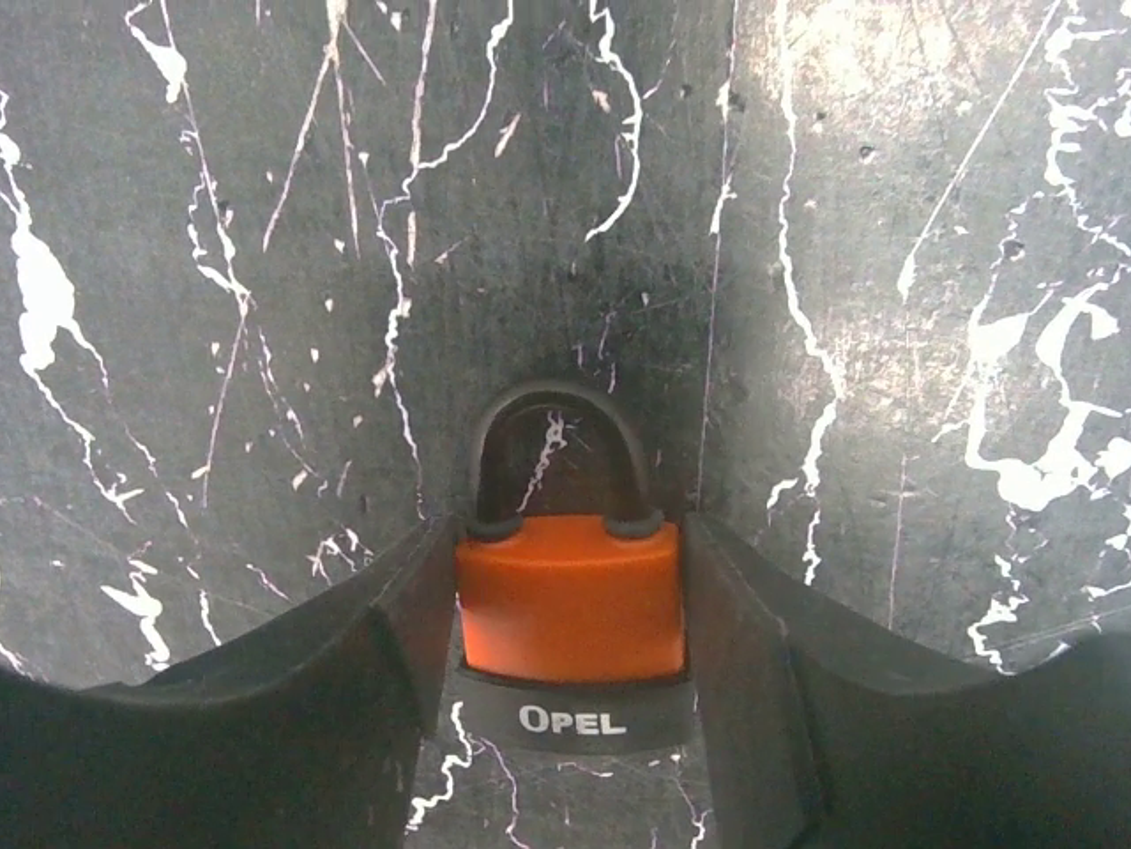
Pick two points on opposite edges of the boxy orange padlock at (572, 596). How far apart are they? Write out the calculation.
Real size: about 6.9 cm
Edges: (563, 383), (579, 753)
Size in the image = sqrt((579 - 563)^2 + (753 - 383)^2) = 370 px
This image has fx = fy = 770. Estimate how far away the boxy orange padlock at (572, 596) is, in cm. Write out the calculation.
Depth = focal length * real size / size in the image = 770 * 6.9 / 370 = 14.4 cm
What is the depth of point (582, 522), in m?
0.15
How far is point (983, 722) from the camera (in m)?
0.04
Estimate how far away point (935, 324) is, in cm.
13.1
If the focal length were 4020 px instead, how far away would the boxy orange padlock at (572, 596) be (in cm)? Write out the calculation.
Depth = focal length * real size / size in the image = 4020 * 6.9 / 370 = 75.0 cm
